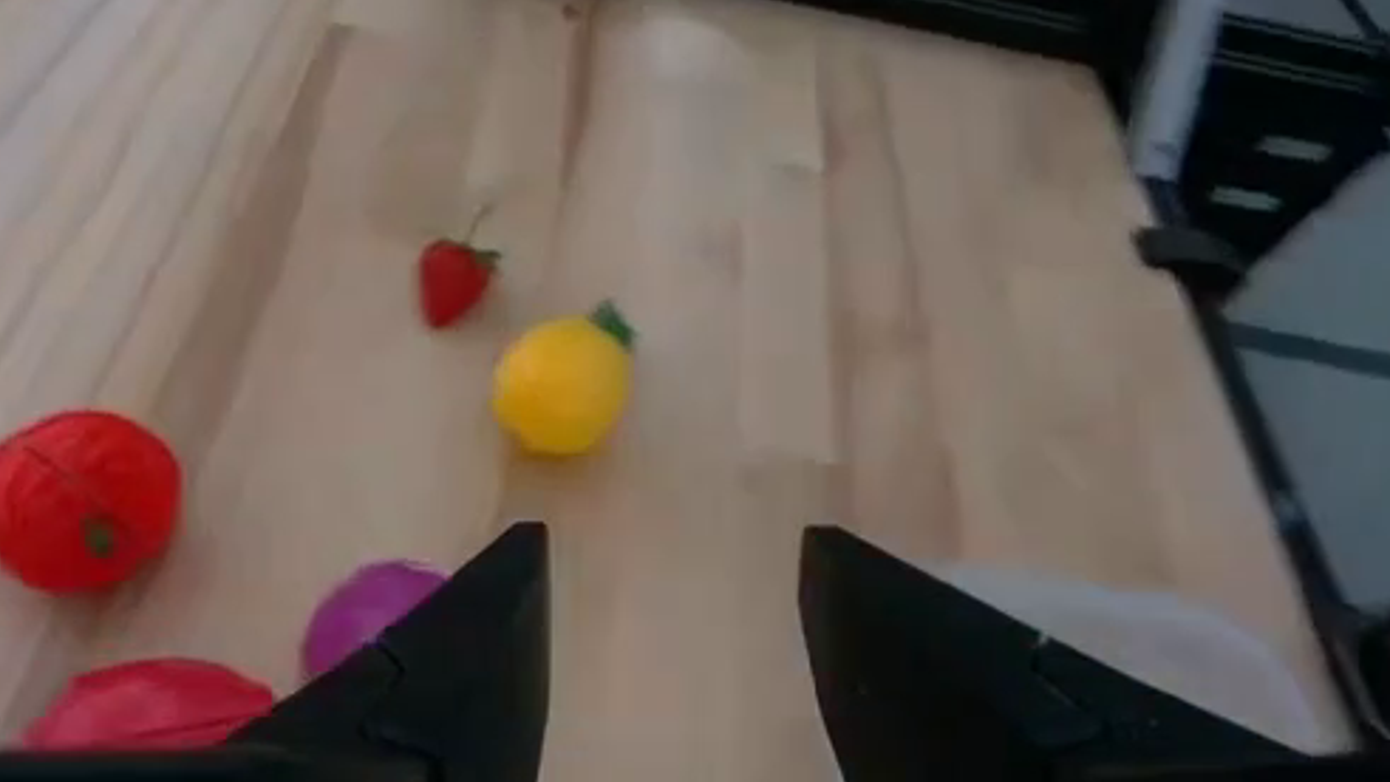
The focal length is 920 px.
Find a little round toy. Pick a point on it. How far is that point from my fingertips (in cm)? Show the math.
Where the fingertips would meet: pixel (680, 581), depth ≈ 11.0 cm
Little round toy: pixel (75, 483), depth ≈ 27.2 cm
Ahead = object depth - fingertip depth = 27.2 - 11.0 = 16.2 cm
Right of the fingertips ≈ -16.6 cm
Down from the fingertips ≈ 0.0 cm
Straight-line distance = sqrt(ahead^2 + right^2 + down^2) = sqrt(16.2^2 + (-16.6)^2 + 0.0^2) = 23.2 cm
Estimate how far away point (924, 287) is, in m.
0.456
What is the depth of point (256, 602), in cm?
31.1
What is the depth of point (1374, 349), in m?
1.829
